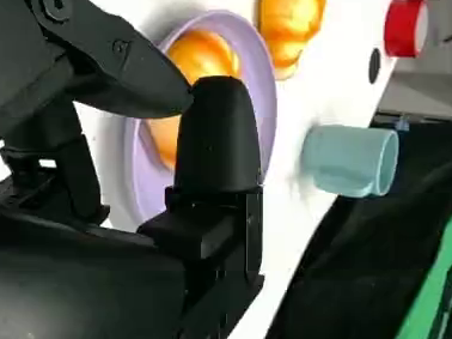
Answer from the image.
Along the camera's axes, how far is it from the lavender plate located at (147,176) to the teal mug located at (349,161) in each of left/right, up/down and forward/back? -> right 0.210 metres, up 0.011 metres, forward 0.187 metres
Is the width of the teal mug larger than 0.06 metres? -> yep
